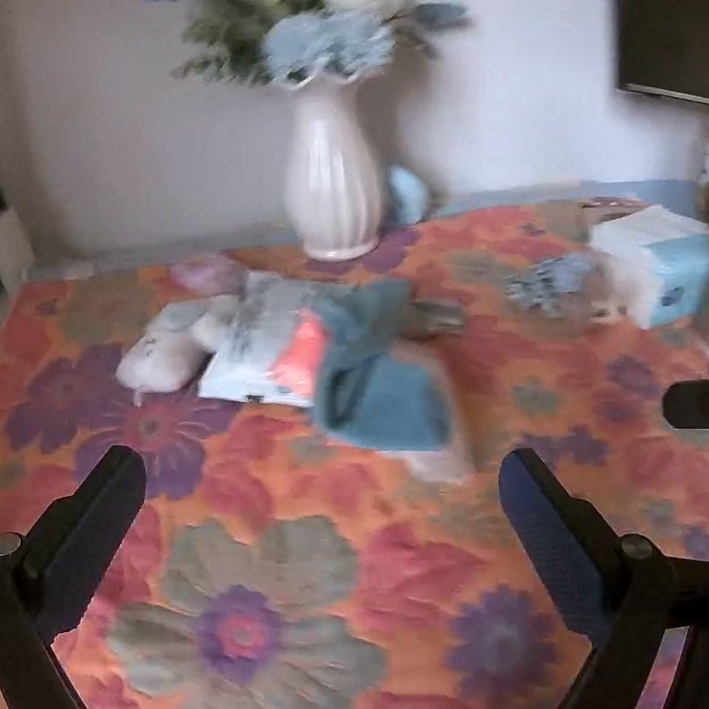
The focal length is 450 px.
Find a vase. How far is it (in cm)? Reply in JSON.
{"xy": [332, 177], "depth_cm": 35.6}
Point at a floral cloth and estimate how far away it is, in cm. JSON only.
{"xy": [300, 609], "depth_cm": 16.5}
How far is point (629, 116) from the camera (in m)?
0.469
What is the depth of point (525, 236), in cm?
40.1
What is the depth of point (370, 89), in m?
0.433
